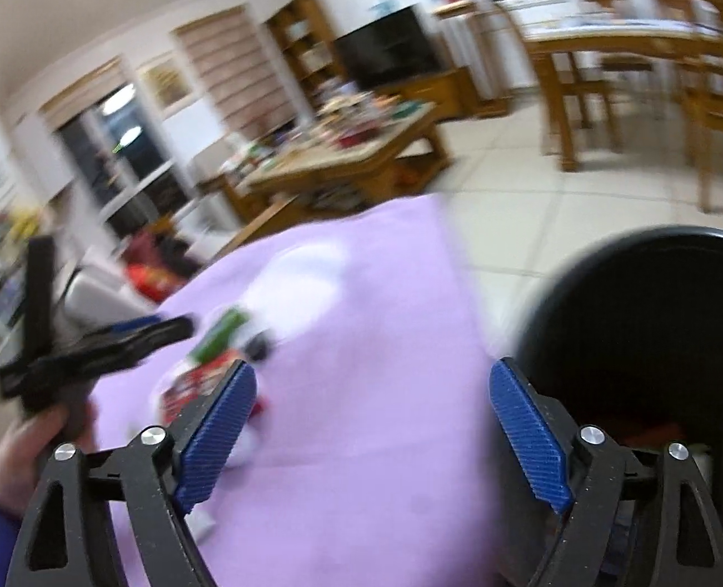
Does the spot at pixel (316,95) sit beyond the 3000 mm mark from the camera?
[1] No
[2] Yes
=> 2
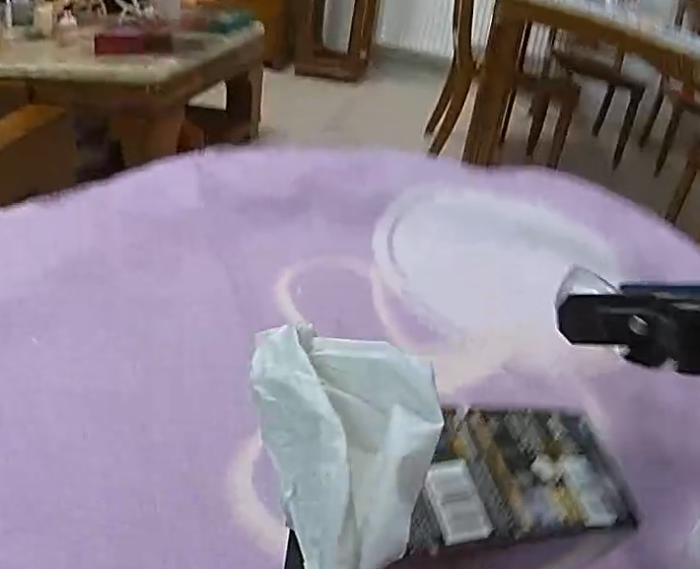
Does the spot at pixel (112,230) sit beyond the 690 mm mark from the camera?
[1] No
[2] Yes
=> 1
